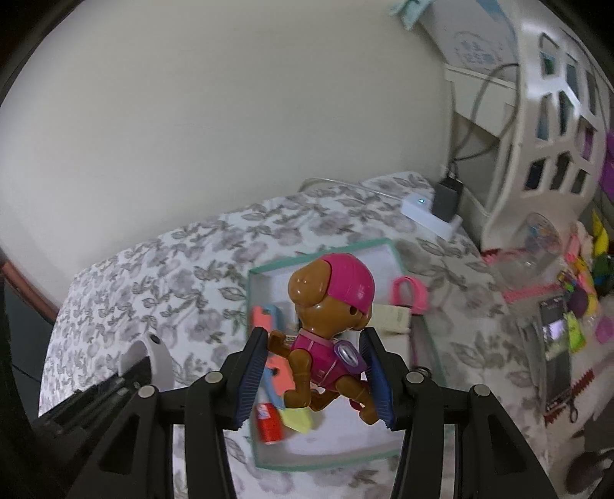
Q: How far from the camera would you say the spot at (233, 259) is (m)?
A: 0.433 m
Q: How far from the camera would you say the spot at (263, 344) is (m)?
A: 0.106 m
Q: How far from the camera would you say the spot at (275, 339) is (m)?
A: 0.113 m
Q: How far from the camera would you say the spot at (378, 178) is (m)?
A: 0.506 m
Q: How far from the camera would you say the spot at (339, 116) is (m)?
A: 0.426 m
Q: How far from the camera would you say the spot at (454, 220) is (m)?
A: 0.352 m
